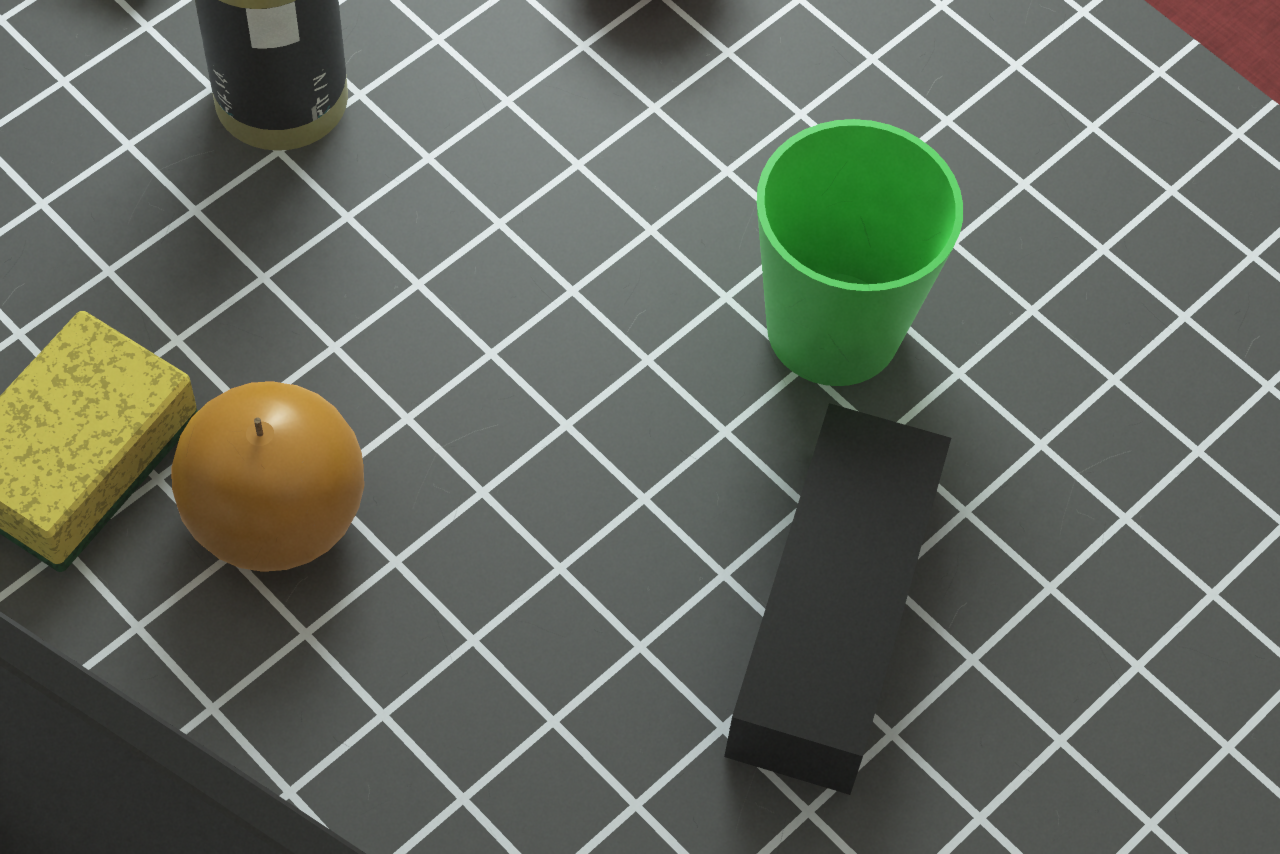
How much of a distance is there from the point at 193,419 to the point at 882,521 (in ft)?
0.88

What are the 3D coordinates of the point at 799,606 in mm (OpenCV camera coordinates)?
(60, 68, 910)

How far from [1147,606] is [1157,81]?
0.26m

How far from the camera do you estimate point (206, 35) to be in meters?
1.00

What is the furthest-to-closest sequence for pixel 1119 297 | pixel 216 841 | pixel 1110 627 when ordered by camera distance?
pixel 1119 297 > pixel 1110 627 > pixel 216 841

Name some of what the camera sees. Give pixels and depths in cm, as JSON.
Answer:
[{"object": "cup", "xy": [851, 233], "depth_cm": 100.6}, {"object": "sponge", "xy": [83, 436], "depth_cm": 94.1}]

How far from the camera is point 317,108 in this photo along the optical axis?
103.5 centimetres

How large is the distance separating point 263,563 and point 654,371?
0.618 feet

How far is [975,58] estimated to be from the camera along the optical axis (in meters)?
1.09

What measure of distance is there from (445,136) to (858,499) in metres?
0.26

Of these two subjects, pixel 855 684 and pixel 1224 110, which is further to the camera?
pixel 1224 110

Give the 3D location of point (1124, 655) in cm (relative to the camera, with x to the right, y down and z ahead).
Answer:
(19.1, 9.0, 94.9)

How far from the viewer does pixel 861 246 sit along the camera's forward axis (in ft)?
3.31

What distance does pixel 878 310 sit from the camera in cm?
93.5

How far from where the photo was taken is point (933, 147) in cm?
106.6

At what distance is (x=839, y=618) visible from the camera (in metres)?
0.91

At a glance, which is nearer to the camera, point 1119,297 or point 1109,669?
point 1109,669

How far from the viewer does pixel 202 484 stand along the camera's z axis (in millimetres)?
904
